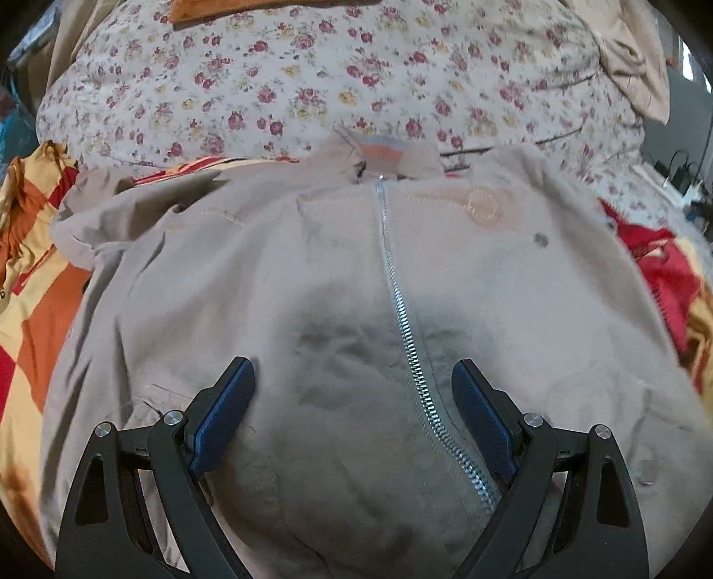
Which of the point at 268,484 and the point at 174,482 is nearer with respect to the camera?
the point at 174,482

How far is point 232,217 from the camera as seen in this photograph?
191mm

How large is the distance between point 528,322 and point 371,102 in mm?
353

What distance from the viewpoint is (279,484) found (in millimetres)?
76

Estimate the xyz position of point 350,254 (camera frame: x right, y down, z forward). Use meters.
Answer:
(-0.004, -0.021, 0.160)

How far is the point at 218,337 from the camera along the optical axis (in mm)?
115

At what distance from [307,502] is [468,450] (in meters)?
0.062

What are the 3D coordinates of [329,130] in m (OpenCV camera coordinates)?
(-0.037, -0.223, 0.342)

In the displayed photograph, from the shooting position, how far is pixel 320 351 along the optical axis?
0.381ft

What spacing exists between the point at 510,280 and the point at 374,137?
11.39 inches

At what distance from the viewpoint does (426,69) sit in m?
0.325

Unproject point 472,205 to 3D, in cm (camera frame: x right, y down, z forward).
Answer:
(9.0, -6.5, 19.5)

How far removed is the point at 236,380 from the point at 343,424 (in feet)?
0.141

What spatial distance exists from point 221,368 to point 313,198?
0.457 ft

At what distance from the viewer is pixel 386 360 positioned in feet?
0.387

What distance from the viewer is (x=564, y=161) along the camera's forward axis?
356 millimetres

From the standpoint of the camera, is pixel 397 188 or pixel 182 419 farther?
pixel 397 188

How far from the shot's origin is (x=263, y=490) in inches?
2.90

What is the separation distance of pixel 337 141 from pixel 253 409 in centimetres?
32.4

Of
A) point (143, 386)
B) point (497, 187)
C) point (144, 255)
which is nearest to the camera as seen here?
point (143, 386)

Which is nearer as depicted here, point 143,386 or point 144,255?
point 143,386

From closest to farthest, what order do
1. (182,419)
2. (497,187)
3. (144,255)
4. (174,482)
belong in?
1. (174,482)
2. (182,419)
3. (144,255)
4. (497,187)

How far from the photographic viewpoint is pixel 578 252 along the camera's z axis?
17.2 cm
